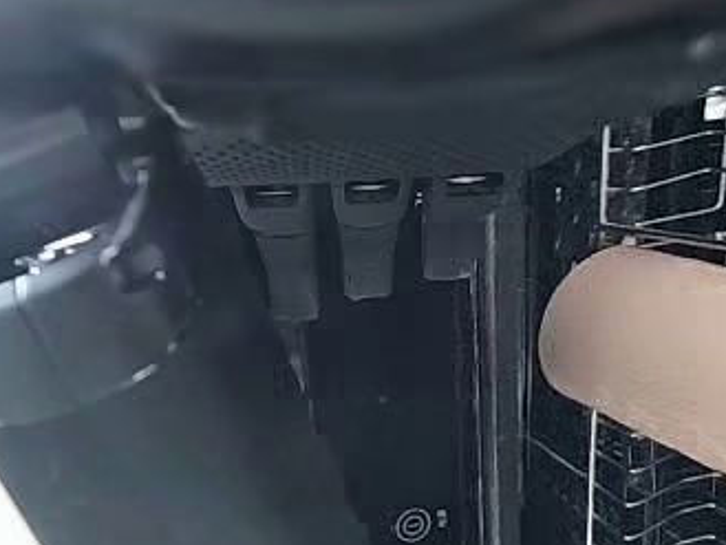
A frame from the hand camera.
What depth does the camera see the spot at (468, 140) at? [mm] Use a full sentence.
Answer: The estimated depth of the spot at (468, 140) from the camera is 72 millimetres.
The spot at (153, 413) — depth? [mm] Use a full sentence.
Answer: The distance between the lens and the spot at (153, 413) is 62 millimetres.
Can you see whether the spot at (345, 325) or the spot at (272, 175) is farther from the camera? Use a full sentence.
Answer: Between the spot at (345, 325) and the spot at (272, 175), the greater distance from the camera belongs to the spot at (345, 325).
